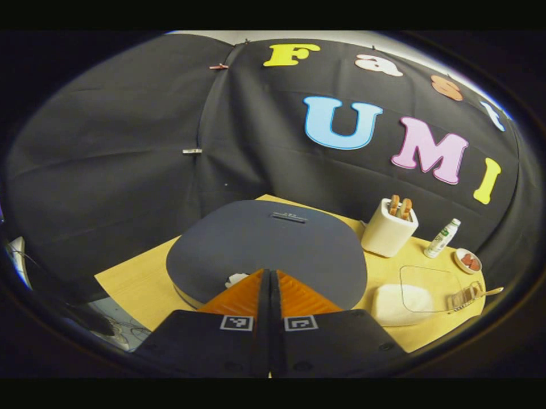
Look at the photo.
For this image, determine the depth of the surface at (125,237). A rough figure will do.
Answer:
767 mm, roughly.
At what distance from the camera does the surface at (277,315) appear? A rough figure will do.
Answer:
Roughly 76 mm.
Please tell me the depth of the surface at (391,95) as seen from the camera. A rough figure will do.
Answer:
About 508 mm.
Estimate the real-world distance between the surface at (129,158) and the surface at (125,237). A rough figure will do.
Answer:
~503 mm
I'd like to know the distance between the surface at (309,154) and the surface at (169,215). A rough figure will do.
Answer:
Looks like 905 mm.
